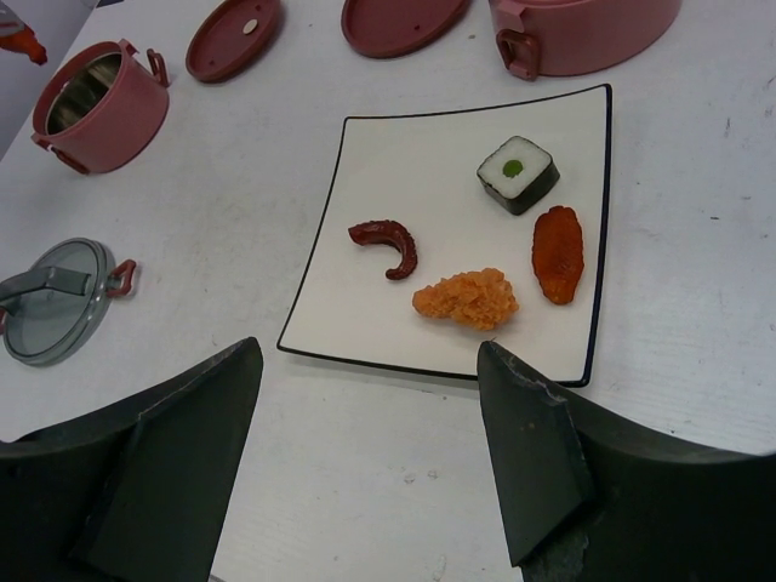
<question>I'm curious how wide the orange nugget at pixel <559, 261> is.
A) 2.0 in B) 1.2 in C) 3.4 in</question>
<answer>B</answer>
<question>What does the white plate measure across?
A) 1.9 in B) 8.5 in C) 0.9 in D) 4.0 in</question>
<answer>B</answer>
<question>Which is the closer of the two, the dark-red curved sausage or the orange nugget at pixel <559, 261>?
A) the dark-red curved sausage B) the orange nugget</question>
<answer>B</answer>
